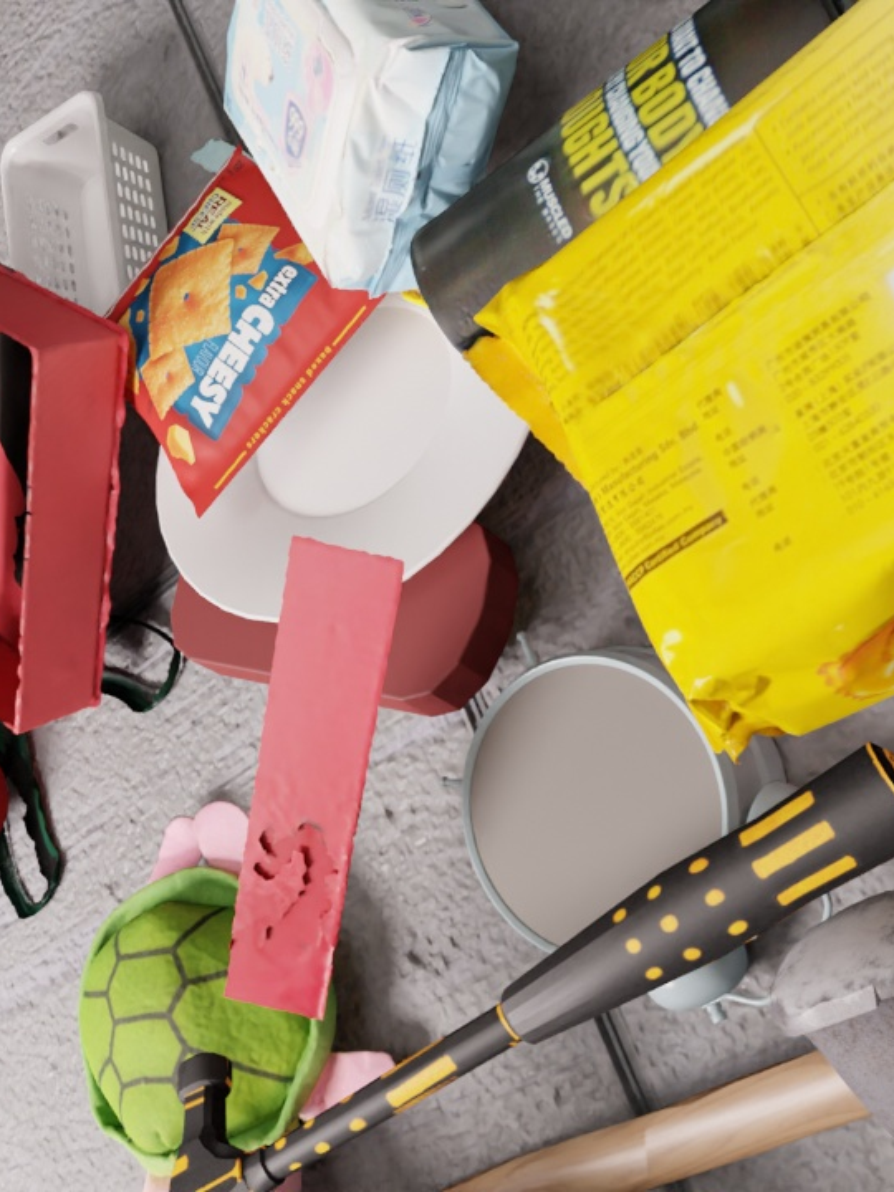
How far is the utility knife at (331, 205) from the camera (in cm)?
70.3
